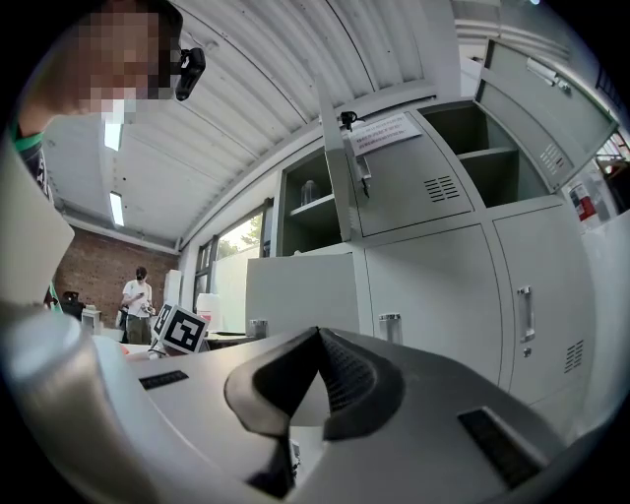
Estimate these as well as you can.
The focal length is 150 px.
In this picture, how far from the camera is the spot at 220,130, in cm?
It's about 113.0 centimeters away.
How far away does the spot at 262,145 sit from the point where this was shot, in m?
It's 1.420 meters away.
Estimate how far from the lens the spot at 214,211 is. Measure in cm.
Roughly 219.1 centimeters from the viewpoint.
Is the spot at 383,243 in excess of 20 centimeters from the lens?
Yes
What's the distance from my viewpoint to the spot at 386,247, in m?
About 0.308 meters.
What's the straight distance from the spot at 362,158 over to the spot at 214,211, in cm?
I'd say 266.1 centimeters.
